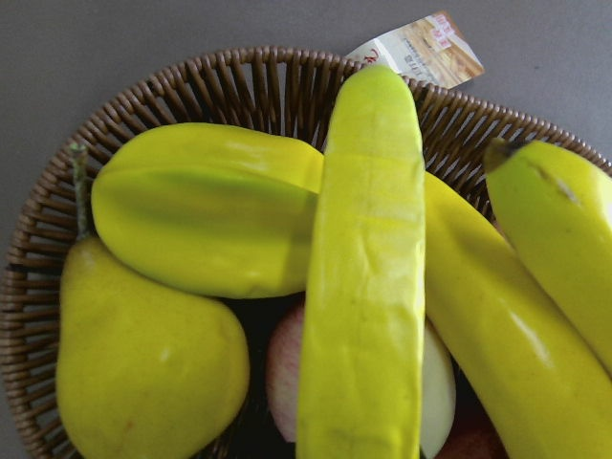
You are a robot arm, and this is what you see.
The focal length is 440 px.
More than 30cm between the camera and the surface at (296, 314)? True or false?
false
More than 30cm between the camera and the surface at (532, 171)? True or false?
false
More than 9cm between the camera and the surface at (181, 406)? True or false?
true
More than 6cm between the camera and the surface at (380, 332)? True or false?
true
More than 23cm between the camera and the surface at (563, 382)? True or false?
false
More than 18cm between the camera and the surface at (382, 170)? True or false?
false
